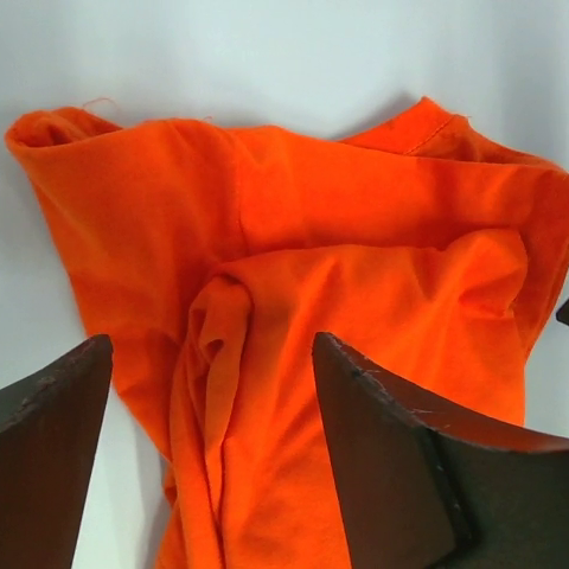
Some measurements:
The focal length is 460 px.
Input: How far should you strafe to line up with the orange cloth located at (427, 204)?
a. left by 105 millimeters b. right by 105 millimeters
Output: b
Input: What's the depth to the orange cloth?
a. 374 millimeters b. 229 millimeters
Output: b
